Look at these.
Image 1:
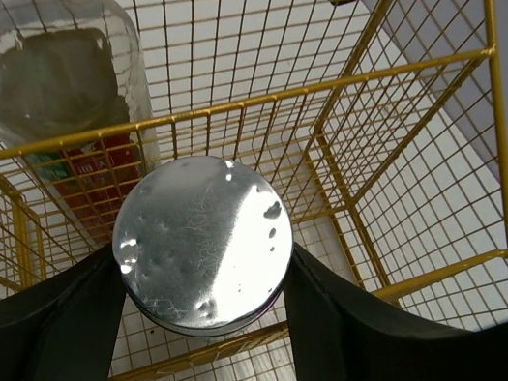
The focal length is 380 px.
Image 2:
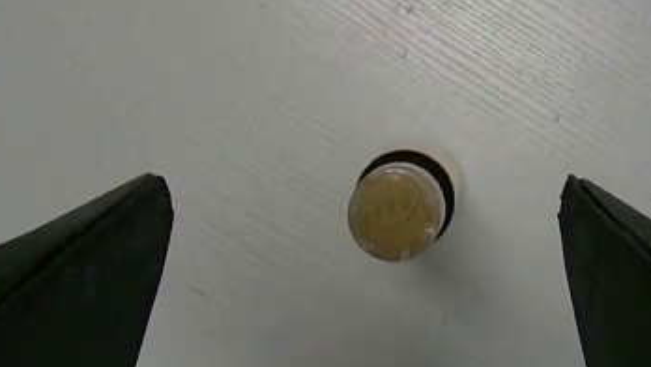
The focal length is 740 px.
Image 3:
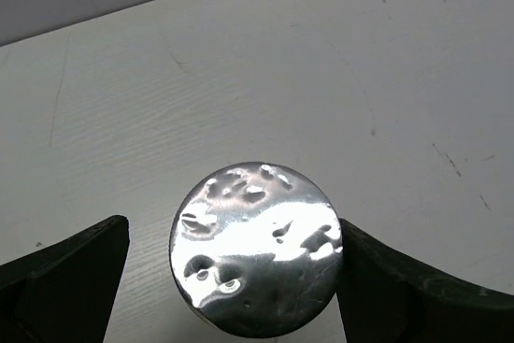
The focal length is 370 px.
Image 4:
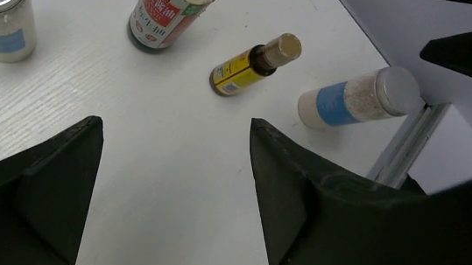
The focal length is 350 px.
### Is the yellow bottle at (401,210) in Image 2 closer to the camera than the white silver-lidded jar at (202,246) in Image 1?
No

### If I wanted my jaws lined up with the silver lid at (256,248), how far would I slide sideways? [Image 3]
Right 11 millimeters

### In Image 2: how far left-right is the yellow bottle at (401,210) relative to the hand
Right 8 millimeters

